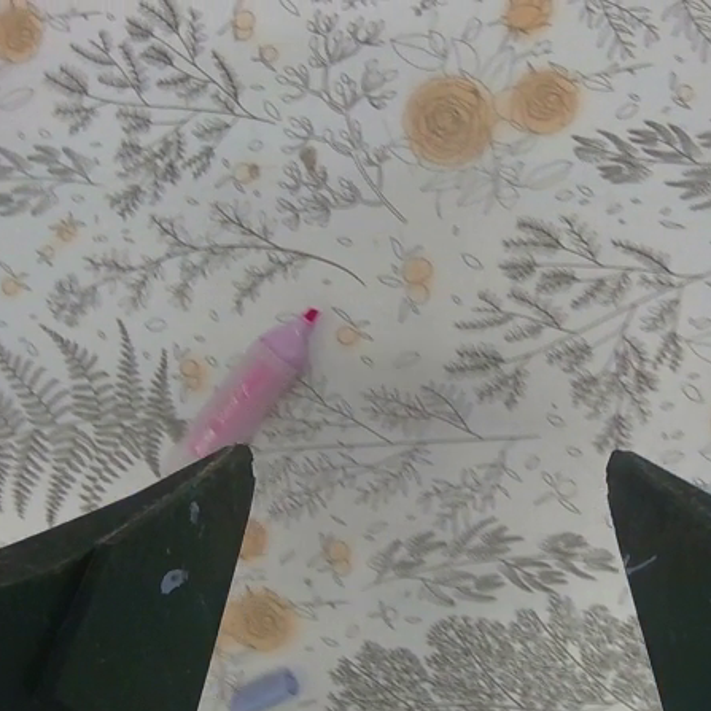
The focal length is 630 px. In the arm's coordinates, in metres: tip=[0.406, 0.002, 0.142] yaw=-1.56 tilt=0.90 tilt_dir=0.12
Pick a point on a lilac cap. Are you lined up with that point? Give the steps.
Lilac cap: pixel (264, 694)
Going straight down, the gripper lands at: (473, 434)
Error right in the image ≈ -0.097 m
Error up in the image ≈ -0.123 m
Image right, in the arm's axes = (cos(yaw), sin(yaw)) = (cos(-1.56), sin(-1.56)) = (0.011, -1.000)
Image up, in the arm's axes = (-sin(yaw), cos(yaw)) = (1.000, 0.011)
Move = error right × image right + error up × image up = -0.097 × (0.011, -1.000) + (-0.123) × (1.000, 0.011) = (-0.124, 0.096) m
Target = tip + move = (0.406, 0.002) + (-0.124, 0.096) = (0.282, 0.098) m
Length of the move = √((-0.124)² + 0.096²) = 0.157 m
Lined up (within 0.02 m)? 0.157 ≥ 0.02, so no
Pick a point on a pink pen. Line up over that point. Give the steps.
Pink pen: pixel (248, 390)
Going straight down, the gripper lands at: (473, 434)
Error right in the image ≈ -0.100 m
Error up in the image ≈ 0.019 m
Image right, in the arm's axes = (cos(yaw), sin(yaw)) = (cos(-1.56), sin(-1.56)) = (0.011, -1.000)
Image up, in the arm's axes = (-sin(yaw), cos(yaw)) = (1.000, 0.011)
Move = error right × image right + error up × image up = -0.100 × (0.011, -1.000) + 0.019 × (1.000, 0.011) = (0.018, 0.100) m
Target = tip + move = (0.406, 0.002) + (0.018, 0.100) = (0.424, 0.102) m
Length of the move = √(0.018² + 0.100²) = 0.102 m
Lined up already (within 0.02 m)? 0.102 ≥ 0.02, so no
